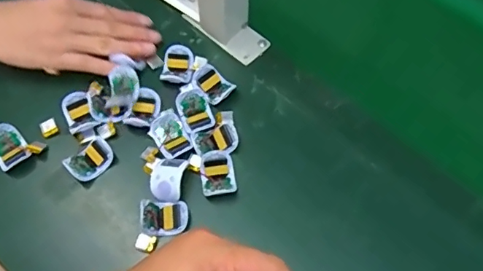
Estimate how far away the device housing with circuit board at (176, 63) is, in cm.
51.1
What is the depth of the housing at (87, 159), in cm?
46.6
